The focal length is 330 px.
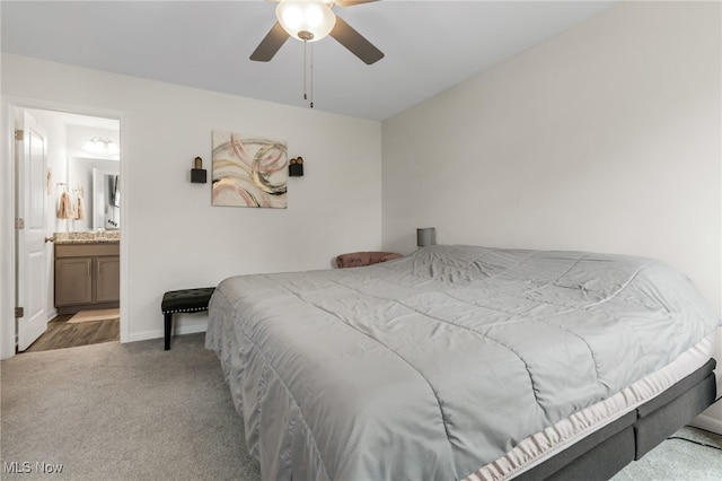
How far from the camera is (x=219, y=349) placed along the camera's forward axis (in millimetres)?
2217

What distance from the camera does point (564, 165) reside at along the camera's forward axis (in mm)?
2443

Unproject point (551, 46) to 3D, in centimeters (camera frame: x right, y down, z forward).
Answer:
(146, -148, 252)

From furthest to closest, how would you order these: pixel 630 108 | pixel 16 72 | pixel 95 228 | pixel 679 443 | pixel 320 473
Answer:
pixel 95 228 → pixel 16 72 → pixel 630 108 → pixel 679 443 → pixel 320 473

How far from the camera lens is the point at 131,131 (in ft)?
10.3

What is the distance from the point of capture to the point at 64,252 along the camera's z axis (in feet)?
13.6

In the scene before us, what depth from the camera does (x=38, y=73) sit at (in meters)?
2.81

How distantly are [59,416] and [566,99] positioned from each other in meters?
3.86

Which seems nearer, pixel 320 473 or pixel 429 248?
pixel 320 473

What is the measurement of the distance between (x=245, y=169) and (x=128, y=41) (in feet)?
4.68

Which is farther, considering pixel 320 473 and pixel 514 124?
pixel 514 124

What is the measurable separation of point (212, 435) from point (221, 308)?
0.77 m

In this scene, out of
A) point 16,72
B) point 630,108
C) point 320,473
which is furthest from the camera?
point 16,72

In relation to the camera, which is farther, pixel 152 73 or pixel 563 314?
pixel 152 73

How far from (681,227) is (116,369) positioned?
154 inches

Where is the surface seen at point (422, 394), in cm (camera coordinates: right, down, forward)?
(15, 38, 82)

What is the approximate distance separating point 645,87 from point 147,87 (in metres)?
4.04

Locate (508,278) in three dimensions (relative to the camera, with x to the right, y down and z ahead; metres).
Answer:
(1.01, 0.26, 2.27)

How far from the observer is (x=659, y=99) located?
1.97 m

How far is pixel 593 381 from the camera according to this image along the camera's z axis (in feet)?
3.69

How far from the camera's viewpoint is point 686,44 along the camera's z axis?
1.87 meters

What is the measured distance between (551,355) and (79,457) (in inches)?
82.2

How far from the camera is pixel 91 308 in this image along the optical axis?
4383mm
